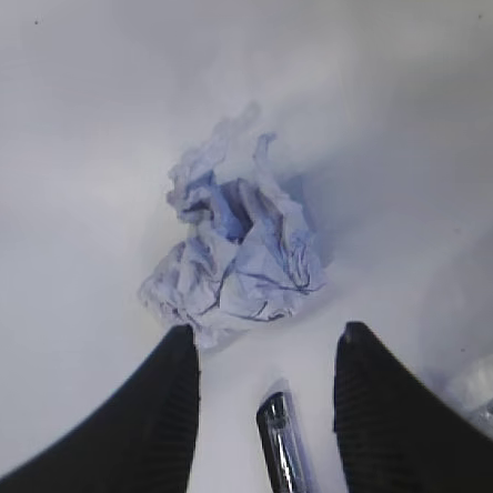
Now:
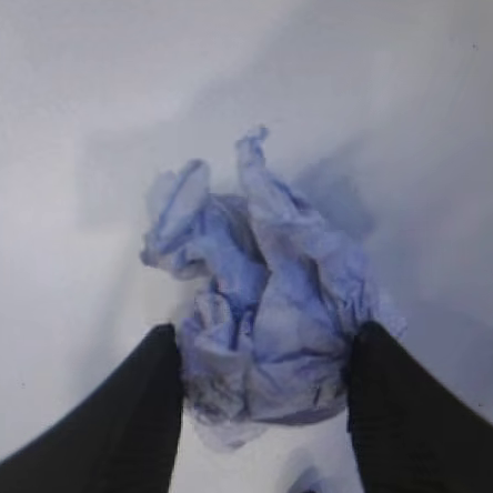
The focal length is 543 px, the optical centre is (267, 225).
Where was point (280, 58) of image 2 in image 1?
[268, 105]
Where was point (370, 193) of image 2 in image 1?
[322, 193]
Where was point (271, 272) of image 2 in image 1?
[254, 222]
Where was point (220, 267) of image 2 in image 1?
[222, 215]
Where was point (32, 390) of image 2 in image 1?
[81, 321]
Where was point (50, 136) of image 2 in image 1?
[114, 147]
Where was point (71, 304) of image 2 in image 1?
[116, 260]
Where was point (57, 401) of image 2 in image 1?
[98, 329]
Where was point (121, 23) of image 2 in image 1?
[168, 79]
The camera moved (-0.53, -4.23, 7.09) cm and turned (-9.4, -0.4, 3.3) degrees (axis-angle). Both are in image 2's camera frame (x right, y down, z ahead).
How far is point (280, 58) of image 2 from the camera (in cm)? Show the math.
Match in image 1: (268, 105)
Lens distortion: small
With the camera's turn undone = (268, 105) rotated by (9.4, 0.4, -3.3) degrees = (262, 7)
Shift in y = 7 - 58 = -51 px
Pixels from centre = 7 - 225 = -218 px
Depth = (focal length * move down - pixels from centre * move ahead) / shift = (543 * (-4.23) - (-218) * 7.09) / (-51) = (-2296.89 - (-1545.62)) / (-51) = -751.27 / (-51) = 14.7 cm
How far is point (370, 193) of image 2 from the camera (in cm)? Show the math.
Match in image 1: (322, 193)
Lens distortion: small
With the camera's turn undone = (322, 193) rotated by (9.4, 0.4, -3.3) degrees = (323, 99)
Shift in y = 99 - 193 = -94 px
Pixels from centre = 99 - 225 = -126 px
Depth = (focal length * move down - pixels from centre * move ahead) / shift = (543 * (-4.23) - (-126) * 7.09) / (-94) = (-2296.89 - (-893.34)) / (-94) = -1403.55 / (-94) = 14.9 cm
